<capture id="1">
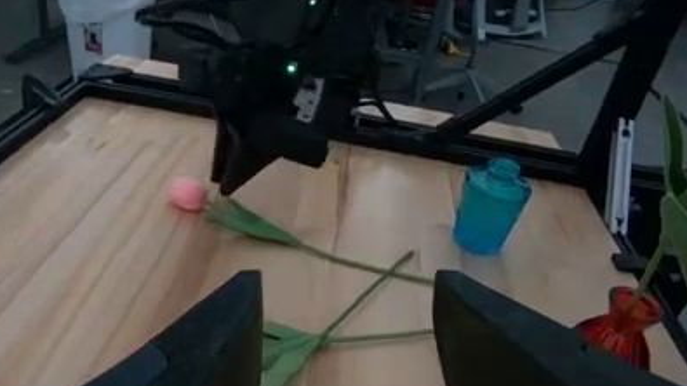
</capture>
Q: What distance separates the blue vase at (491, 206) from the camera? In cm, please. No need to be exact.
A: 59 centimetres
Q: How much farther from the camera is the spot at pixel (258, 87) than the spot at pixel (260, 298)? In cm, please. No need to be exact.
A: 37 centimetres
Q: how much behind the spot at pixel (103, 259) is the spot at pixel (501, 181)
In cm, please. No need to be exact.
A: 8 centimetres
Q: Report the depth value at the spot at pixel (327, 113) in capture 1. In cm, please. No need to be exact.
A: 79 centimetres
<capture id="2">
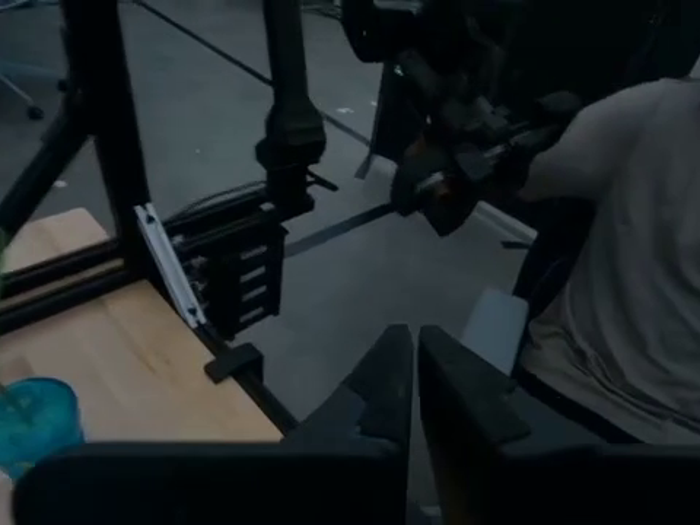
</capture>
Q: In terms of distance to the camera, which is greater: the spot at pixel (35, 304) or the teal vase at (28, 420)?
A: the spot at pixel (35, 304)
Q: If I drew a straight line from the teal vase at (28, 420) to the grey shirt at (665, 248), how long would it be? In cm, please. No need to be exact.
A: 73 centimetres
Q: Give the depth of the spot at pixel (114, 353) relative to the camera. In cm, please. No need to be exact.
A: 52 centimetres
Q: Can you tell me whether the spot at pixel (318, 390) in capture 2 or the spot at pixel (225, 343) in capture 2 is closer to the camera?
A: the spot at pixel (225, 343) in capture 2
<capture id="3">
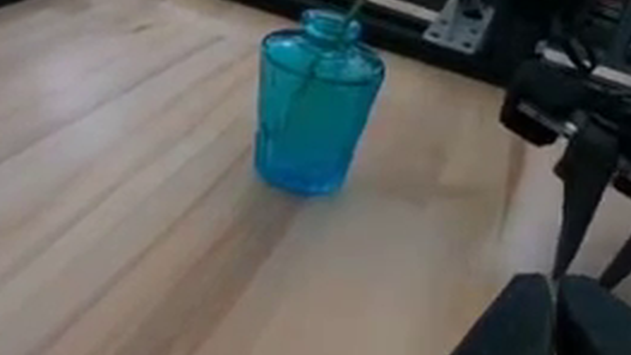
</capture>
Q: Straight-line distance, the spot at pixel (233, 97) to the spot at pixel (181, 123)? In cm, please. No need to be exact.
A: 6 centimetres
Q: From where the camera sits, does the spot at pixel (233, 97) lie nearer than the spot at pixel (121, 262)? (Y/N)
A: N
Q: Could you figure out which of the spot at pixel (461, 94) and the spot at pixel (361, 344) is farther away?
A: the spot at pixel (461, 94)
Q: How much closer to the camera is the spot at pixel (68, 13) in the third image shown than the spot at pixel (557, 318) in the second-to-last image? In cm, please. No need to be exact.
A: 21 centimetres
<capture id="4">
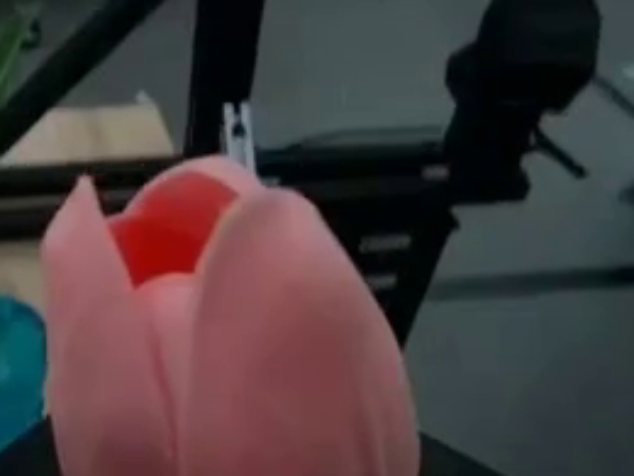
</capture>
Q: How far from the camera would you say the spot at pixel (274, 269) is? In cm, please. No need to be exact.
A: 7 centimetres
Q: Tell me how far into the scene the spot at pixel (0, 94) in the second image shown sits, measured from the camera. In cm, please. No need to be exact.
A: 257 centimetres
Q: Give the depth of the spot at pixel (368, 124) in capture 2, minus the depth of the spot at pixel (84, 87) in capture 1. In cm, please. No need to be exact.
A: 216 centimetres
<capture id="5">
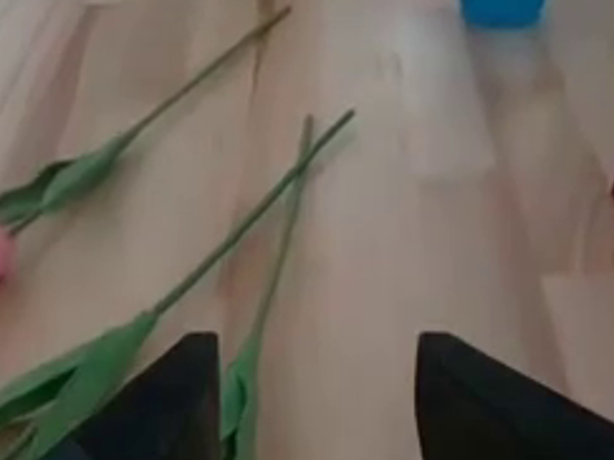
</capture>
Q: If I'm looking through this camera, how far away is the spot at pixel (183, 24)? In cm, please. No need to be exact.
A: 58 centimetres
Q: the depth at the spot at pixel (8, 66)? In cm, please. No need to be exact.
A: 55 centimetres
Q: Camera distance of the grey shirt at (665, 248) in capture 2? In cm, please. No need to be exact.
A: 62 centimetres
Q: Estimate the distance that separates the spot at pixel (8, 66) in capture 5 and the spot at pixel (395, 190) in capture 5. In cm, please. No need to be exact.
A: 30 centimetres
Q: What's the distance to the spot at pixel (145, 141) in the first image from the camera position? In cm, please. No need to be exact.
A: 70 centimetres
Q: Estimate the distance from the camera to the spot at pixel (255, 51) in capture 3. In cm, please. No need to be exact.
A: 65 centimetres
